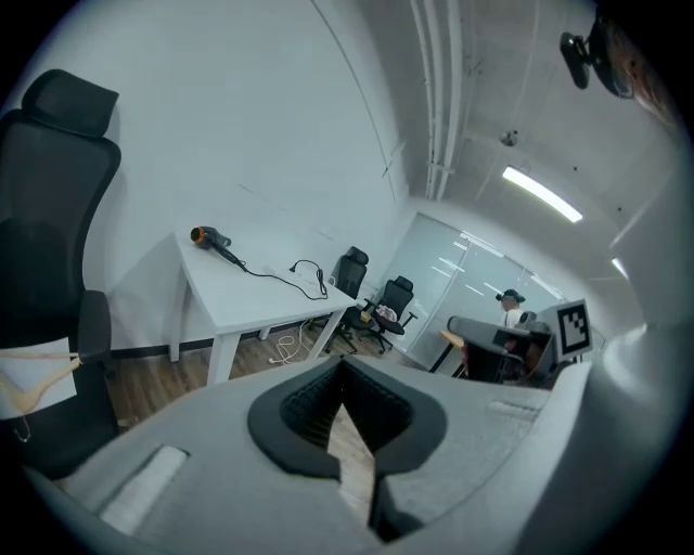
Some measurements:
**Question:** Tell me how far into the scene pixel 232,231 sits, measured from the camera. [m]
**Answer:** roughly 0.752 m

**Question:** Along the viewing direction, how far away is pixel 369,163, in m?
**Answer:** roughly 1.413 m

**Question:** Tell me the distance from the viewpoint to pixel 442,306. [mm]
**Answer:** roughly 2584 mm

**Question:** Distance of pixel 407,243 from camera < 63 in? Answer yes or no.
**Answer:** no

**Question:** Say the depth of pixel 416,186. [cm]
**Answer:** roughly 288.6 cm

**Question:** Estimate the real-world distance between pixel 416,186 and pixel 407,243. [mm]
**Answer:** roughly 1204 mm

